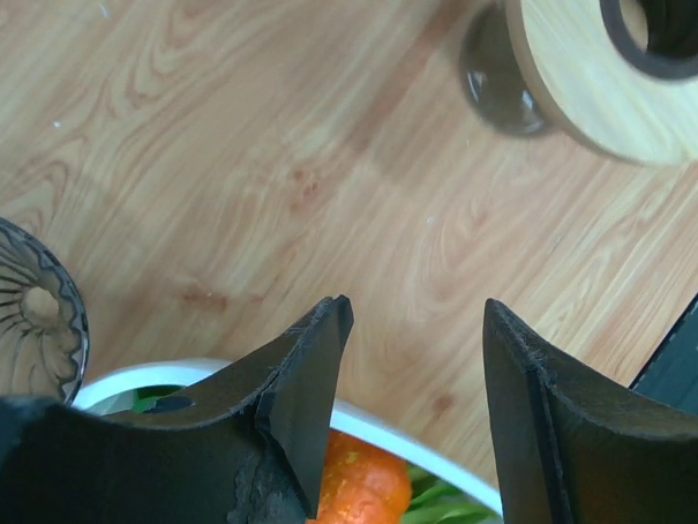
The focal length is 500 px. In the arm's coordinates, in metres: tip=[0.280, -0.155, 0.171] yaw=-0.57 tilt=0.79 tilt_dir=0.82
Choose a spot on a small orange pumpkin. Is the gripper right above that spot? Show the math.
Small orange pumpkin: pixel (365, 495)
Spot straight below the gripper: (364, 248)
Offset right in the picture ≈ -0.005 m
Offset up in the picture ≈ -0.118 m
Picture right, in the arm's axes = (cos(yaw), sin(yaw)) = (cos(-0.57), sin(-0.57)) = (0.842, -0.540)
Picture up, in the arm's axes = (-sin(yaw), cos(yaw)) = (0.540, 0.842)
Move = offset right × picture right + offset up × picture up = -0.005 × (0.842, -0.540) + (-0.118) × (0.540, 0.842) = (-0.068, -0.097) m
Goal = tip + move = (0.280, -0.155) + (-0.068, -0.097) = (0.212, -0.252) m
Length of the move = √((-0.068)² + (-0.097)²) = 0.118 m
Lined up (within 0.02 m)? 0.118 ≥ 0.02, so no
